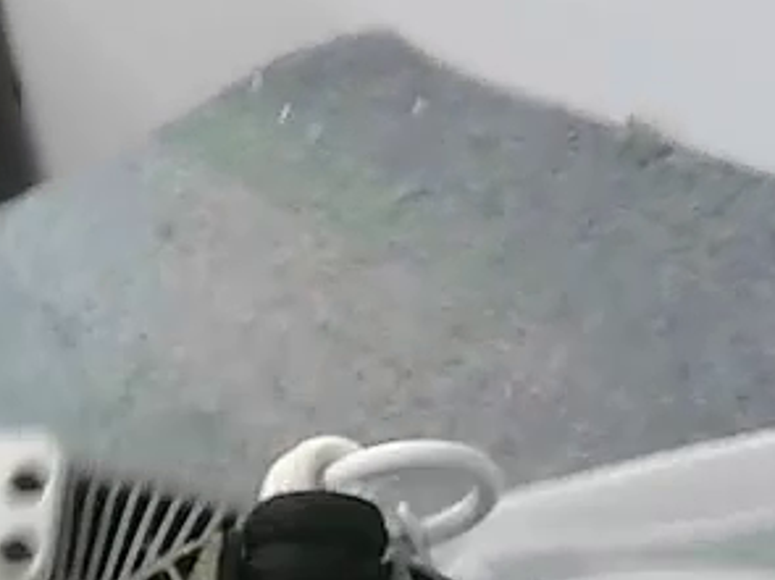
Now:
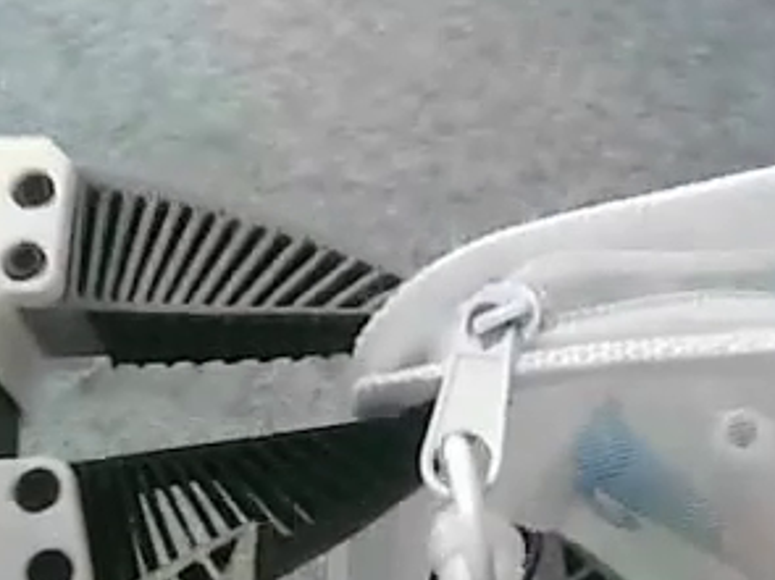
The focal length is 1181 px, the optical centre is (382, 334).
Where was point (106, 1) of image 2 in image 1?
[101, 289]
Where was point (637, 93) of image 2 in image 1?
[602, 365]
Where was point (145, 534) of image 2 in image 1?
out of view
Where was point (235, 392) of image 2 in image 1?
out of view
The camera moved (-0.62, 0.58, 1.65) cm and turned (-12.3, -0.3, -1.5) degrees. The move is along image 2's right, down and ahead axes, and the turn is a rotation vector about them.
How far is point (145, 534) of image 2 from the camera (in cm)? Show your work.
In image 1: out of view, so can't triangulate
Estimated depth ≈ 17.6 cm
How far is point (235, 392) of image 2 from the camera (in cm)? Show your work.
In image 1: out of view, so can't triangulate
Estimated depth ≈ 42.4 cm
